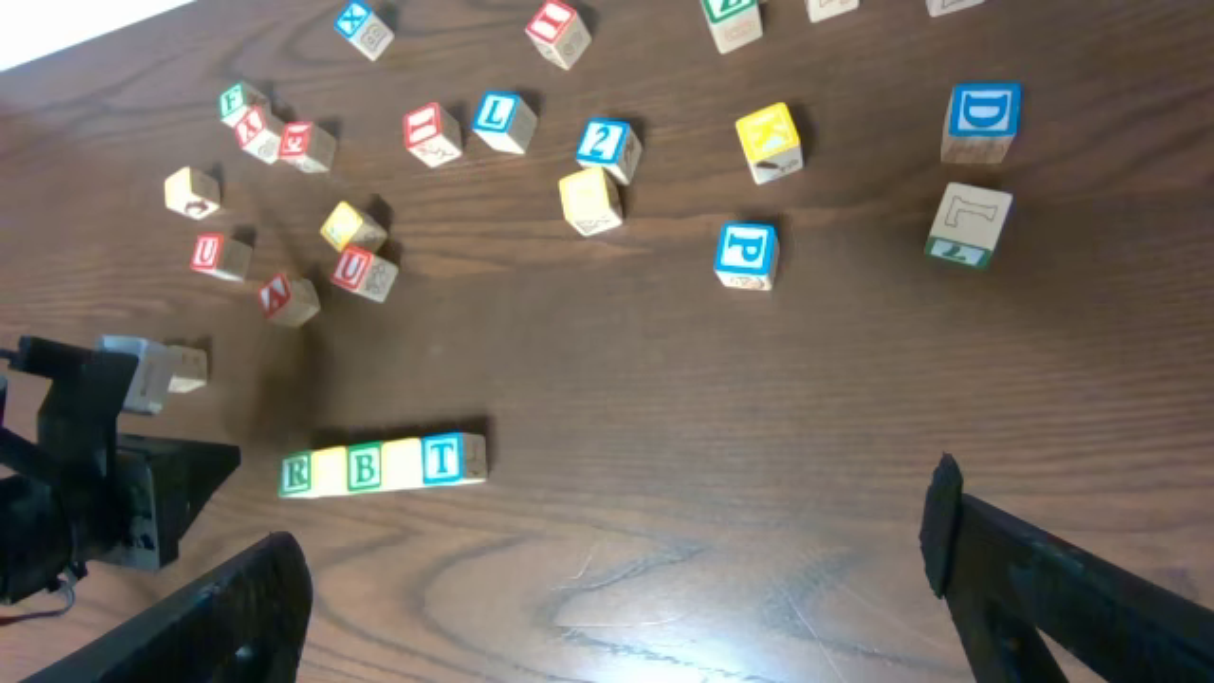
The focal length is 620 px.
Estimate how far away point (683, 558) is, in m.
0.348
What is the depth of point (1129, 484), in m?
0.285
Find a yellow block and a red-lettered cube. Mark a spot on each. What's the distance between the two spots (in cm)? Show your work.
Yellow block: at (765, 129), depth ≈ 35.3 cm
Red-lettered cube: at (365, 276), depth ≈ 44.0 cm
Difference in the image plane ≈ 27.4 cm
Depth difference = 44.0 − 35.3 = 8.7 cm
Total distance = √(difference in the image plane² + depth difference²) = √(27.4² + 8.7²) = 28.7 cm
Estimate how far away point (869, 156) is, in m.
0.361
